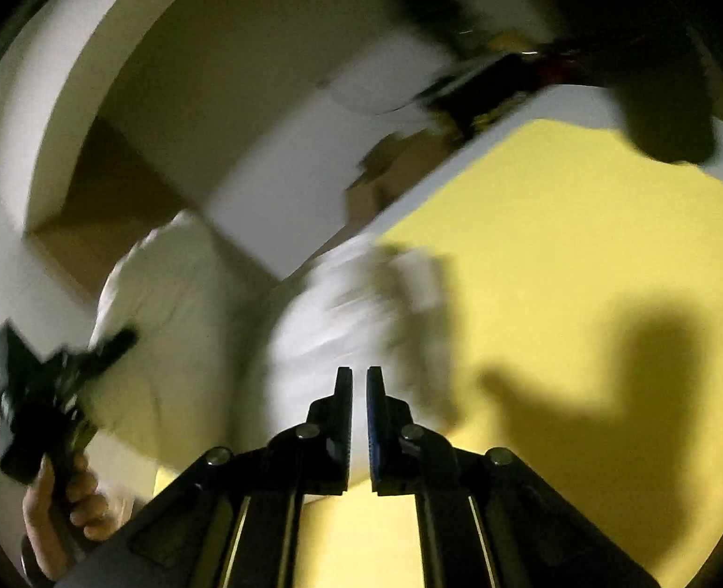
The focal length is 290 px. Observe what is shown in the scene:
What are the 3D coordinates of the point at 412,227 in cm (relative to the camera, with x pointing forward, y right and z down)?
(38.2, 6.9, -9.1)

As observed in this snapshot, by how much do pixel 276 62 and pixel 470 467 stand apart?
191.7cm

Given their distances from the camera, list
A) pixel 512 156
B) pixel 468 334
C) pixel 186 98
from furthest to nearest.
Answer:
pixel 186 98, pixel 512 156, pixel 468 334

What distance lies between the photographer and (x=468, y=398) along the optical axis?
16.8 centimetres

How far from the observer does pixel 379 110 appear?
1.472 metres

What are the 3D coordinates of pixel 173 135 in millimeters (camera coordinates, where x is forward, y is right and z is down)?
(1402, -1248, -1062)

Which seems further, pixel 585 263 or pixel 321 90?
pixel 321 90

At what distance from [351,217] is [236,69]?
48.30 inches

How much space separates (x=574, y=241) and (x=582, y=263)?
1.06 inches

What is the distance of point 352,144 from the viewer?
159.4 centimetres

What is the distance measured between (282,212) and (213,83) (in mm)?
1030

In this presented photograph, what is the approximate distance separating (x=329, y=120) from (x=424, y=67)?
675 millimetres

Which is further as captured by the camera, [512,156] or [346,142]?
[346,142]

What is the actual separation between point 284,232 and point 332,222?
0.333m

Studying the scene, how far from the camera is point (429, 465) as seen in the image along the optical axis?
0.196ft

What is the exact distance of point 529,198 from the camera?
0.247 metres

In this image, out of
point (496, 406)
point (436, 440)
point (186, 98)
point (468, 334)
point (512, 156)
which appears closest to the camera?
point (436, 440)

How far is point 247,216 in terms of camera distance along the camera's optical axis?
180.9cm

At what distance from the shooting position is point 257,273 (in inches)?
73.08

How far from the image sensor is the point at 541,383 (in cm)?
13.7

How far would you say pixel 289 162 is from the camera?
5.351 ft

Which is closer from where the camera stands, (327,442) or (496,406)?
(327,442)

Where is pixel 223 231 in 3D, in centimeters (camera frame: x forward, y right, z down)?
(184.3, -97.3, -44.7)
